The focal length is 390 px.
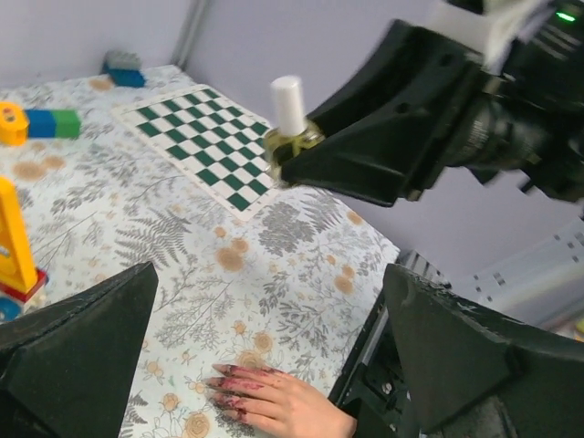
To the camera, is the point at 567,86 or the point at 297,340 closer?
the point at 567,86

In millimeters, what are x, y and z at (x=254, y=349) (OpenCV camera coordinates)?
(-52, 176, 527)

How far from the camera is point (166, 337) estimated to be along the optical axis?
1.555ft

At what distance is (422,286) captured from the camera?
115 millimetres

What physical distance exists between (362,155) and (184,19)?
842mm

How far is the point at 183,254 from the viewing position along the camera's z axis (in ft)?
1.89

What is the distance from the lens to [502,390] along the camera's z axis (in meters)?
0.07

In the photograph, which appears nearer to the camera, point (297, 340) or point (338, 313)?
point (297, 340)

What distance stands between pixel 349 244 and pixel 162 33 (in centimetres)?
62.8

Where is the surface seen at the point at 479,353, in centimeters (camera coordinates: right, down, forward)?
(3.8, 2.7, 8.0)

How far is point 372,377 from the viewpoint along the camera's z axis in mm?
584

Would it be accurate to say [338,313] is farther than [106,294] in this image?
Yes

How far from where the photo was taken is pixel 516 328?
87mm

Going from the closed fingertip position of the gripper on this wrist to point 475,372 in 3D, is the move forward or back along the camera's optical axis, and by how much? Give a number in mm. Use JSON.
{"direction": "back", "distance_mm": 67}

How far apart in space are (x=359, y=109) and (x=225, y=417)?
371 millimetres

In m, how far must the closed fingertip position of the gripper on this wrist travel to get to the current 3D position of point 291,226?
0.60

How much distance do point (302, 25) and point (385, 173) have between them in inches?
27.40

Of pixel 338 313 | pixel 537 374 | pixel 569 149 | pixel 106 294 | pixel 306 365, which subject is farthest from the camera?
pixel 338 313

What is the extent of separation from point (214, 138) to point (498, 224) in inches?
24.02

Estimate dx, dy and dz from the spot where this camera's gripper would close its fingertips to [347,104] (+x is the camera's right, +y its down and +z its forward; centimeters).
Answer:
(4.5, -9.4, 10.7)

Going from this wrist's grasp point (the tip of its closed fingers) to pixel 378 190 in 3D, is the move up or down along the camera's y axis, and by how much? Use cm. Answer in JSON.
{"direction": "up", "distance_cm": 3.9}

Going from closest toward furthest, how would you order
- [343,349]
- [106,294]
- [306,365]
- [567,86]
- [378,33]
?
[106,294]
[567,86]
[306,365]
[343,349]
[378,33]

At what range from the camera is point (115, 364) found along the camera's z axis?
0.11 m

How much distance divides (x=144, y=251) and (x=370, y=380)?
377 mm

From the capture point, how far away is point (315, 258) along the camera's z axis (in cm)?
72.0

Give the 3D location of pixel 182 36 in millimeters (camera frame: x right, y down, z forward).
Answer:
(-265, -438, 931)

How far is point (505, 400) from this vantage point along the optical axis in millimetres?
72
